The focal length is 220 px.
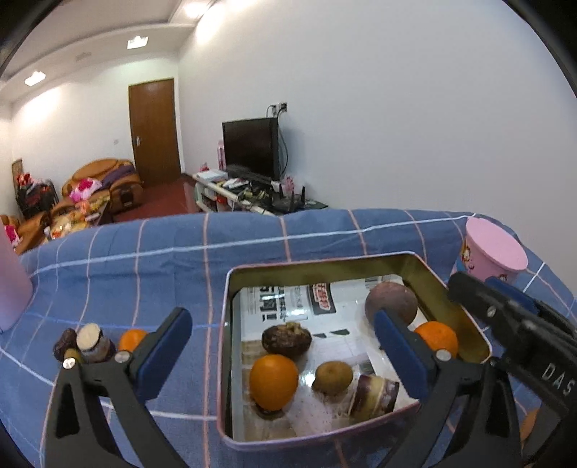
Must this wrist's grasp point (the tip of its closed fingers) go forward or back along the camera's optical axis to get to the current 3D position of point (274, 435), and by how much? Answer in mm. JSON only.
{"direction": "back", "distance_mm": 21}

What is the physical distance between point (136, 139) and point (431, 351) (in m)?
4.411

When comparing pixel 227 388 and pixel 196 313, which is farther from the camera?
pixel 196 313

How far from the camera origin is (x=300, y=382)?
0.482ft

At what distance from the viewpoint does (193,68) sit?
229.3 centimetres

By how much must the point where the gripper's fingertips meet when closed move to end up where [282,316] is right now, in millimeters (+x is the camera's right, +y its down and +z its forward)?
(1, 33, 73)

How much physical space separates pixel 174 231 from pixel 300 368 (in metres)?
0.201

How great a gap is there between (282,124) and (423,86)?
40.38 inches

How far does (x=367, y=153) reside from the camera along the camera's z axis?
1009 mm

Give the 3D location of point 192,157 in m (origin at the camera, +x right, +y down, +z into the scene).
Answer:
(-1.470, -1.473, 3.225)

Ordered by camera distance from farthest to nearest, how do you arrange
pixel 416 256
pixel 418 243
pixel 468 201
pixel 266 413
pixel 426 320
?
pixel 468 201
pixel 418 243
pixel 416 256
pixel 426 320
pixel 266 413

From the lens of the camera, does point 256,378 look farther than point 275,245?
No

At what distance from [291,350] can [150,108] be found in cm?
445.7

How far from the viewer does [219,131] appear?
2.195 m

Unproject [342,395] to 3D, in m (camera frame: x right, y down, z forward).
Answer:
(0.045, 0.113, 0.135)

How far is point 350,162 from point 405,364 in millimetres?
1212

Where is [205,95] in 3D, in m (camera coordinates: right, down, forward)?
(-0.972, -1.924, 2.220)

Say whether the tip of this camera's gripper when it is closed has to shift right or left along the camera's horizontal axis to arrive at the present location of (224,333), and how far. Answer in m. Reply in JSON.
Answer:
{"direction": "left", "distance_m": 0.040}

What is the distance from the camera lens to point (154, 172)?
3487mm

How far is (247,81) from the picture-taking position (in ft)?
5.010

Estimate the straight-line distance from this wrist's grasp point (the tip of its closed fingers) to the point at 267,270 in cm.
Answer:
7.7

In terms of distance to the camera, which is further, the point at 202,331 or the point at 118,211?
the point at 118,211

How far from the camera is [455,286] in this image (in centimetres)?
10.2

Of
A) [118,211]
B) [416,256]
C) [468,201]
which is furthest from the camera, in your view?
[118,211]

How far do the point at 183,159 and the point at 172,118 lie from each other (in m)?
0.867

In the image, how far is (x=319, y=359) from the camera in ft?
0.539

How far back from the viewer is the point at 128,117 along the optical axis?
8.828 ft
